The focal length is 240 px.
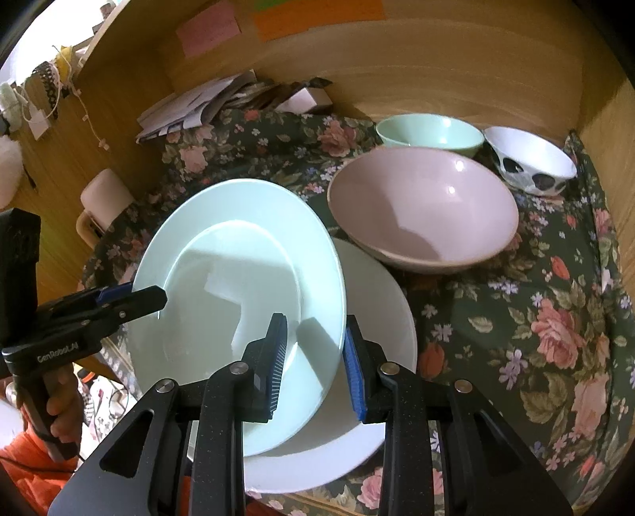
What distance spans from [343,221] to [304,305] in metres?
0.079

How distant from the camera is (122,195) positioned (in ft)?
1.030

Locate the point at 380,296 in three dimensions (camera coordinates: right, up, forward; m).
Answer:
(0.045, -0.021, 0.153)

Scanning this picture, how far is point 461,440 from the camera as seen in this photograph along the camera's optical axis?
1.75 inches

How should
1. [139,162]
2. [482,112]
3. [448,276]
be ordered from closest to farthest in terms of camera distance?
1. [448,276]
2. [482,112]
3. [139,162]

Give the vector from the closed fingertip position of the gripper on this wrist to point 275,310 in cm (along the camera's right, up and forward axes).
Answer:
(-2.0, 1.1, 0.0)

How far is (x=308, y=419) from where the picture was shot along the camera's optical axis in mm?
99

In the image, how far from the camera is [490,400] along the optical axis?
106 mm

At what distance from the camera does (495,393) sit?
107 mm

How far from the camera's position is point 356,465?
0.093m

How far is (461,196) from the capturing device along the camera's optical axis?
0.654 feet

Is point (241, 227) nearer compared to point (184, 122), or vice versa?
point (241, 227)

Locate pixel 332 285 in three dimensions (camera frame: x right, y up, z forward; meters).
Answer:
(0.010, -0.010, 0.113)

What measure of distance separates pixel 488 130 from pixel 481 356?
11.87 inches

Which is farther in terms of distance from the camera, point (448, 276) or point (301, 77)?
point (301, 77)

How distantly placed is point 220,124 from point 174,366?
1.065ft

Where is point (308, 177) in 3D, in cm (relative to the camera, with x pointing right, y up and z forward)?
(-0.2, 11.4, 31.2)

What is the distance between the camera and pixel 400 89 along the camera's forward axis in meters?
0.287

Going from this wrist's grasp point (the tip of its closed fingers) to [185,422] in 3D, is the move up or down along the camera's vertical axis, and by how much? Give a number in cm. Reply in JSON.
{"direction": "down", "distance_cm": 1.8}

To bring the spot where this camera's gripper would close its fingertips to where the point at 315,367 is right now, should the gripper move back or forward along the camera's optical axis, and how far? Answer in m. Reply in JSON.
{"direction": "back", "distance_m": 0.021}

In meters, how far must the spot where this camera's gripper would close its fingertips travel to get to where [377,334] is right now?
0.041

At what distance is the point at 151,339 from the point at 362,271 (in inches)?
6.45

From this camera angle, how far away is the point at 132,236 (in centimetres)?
33.5

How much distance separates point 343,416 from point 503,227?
6.70 inches

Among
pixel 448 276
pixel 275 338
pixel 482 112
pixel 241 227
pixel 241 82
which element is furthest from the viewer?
pixel 241 82

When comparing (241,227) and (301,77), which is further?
(301,77)

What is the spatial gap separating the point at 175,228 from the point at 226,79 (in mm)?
314
